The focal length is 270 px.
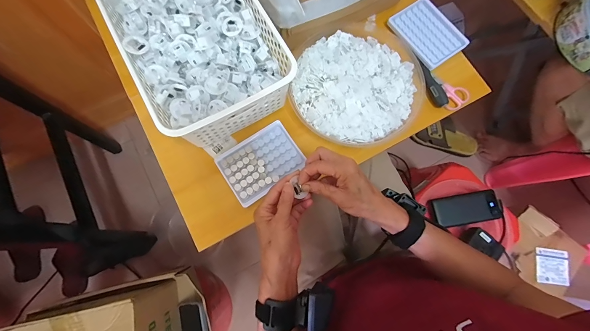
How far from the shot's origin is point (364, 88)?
18.56 inches

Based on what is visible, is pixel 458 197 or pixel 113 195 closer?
pixel 458 197

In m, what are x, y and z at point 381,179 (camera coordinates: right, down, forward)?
(0.160, 0.025, 0.500)

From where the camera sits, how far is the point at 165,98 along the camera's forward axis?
0.380 metres

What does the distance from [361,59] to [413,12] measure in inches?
6.39

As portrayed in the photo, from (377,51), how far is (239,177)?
1.092ft

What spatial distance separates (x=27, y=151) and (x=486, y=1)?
1.745 meters

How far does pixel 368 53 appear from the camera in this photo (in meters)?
0.484

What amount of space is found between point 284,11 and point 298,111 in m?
0.152

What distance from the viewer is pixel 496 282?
0.331 m

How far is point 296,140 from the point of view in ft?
1.578

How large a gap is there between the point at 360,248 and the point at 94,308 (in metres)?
0.448

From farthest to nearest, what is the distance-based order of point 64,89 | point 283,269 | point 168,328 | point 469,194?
point 64,89 → point 469,194 → point 168,328 → point 283,269

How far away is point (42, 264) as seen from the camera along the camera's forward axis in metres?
0.863

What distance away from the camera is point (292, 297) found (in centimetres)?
33.1

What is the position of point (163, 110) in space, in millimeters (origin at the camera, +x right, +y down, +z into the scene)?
(-188, -78, 383)

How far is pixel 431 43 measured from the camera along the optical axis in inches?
20.22

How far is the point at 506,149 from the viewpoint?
927mm

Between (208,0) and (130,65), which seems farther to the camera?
(208,0)

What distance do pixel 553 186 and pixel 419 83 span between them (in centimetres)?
95.2

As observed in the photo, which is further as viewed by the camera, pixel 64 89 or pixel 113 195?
pixel 113 195

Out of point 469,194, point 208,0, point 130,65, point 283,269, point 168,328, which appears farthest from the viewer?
point 469,194

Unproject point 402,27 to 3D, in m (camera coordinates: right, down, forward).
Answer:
(0.207, -0.265, 0.516)
